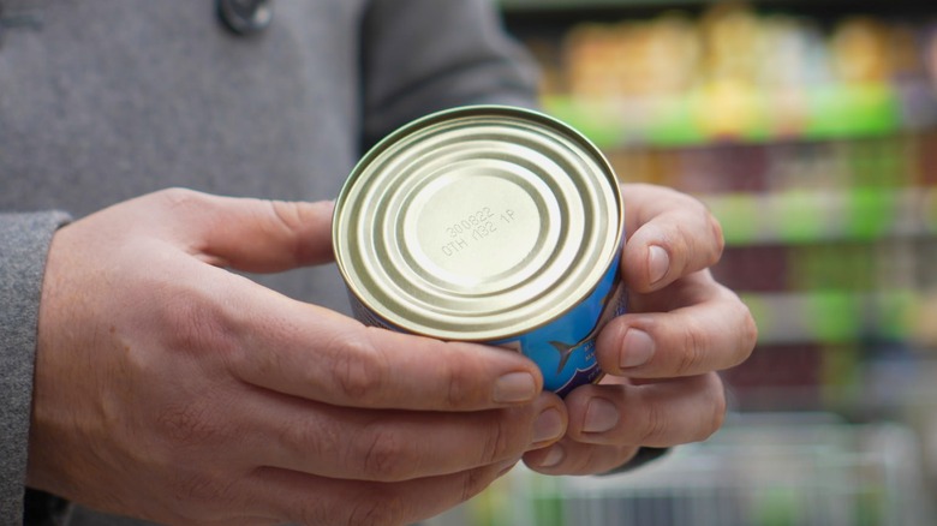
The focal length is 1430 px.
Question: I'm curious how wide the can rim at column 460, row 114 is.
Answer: 3.4 in.

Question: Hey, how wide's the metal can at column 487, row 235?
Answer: 3.3 in.

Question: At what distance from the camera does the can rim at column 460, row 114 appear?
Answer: 17.1 in.

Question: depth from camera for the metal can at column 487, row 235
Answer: 16.1 in.

